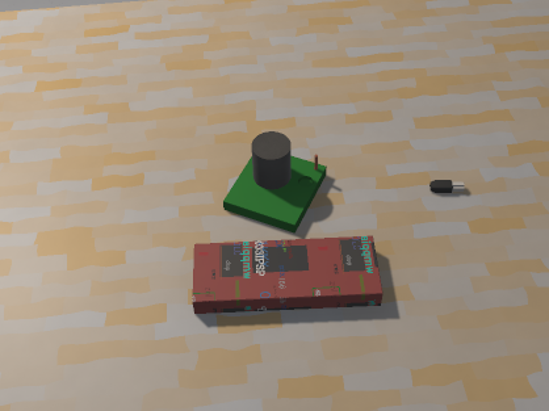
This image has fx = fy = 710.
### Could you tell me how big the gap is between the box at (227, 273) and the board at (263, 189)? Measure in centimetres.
2.8 cm.

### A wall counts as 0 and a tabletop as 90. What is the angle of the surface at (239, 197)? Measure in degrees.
89 deg.

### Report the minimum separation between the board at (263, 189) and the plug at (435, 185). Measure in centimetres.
13.4 cm.

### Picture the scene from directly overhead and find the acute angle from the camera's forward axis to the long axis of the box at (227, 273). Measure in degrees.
88 deg.

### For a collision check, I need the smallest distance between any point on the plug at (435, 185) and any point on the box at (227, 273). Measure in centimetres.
12.2 cm.

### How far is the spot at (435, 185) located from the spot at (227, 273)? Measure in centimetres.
29.6 cm.

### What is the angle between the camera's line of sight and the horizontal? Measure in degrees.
50 deg.

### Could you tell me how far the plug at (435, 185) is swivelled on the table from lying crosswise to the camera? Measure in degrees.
1 deg.

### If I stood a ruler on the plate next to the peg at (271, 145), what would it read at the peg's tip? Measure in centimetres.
5.5 cm.

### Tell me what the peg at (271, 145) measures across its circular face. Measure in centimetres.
4.9 cm.

